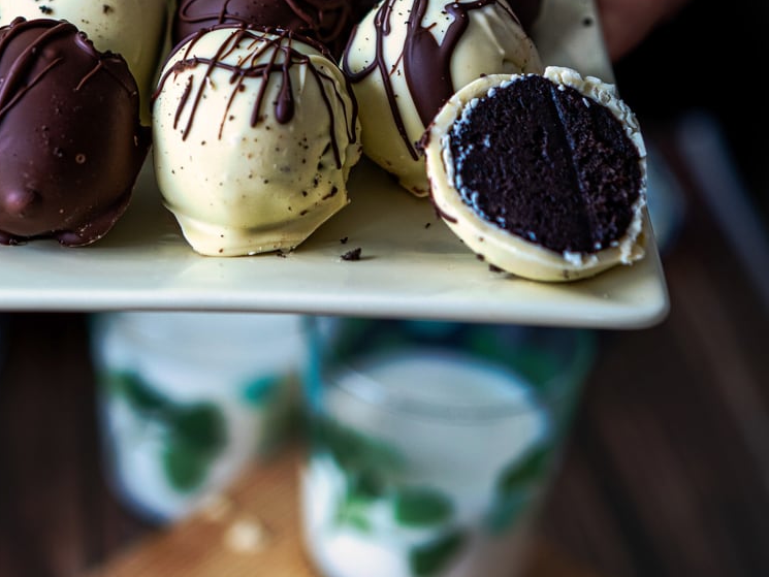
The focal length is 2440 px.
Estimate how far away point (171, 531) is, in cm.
57.3
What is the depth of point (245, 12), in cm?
47.0
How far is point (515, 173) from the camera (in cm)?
44.2
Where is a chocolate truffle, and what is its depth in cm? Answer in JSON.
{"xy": [41, 132], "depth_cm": 43.8}
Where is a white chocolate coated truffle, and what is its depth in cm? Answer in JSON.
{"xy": [251, 139], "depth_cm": 44.2}
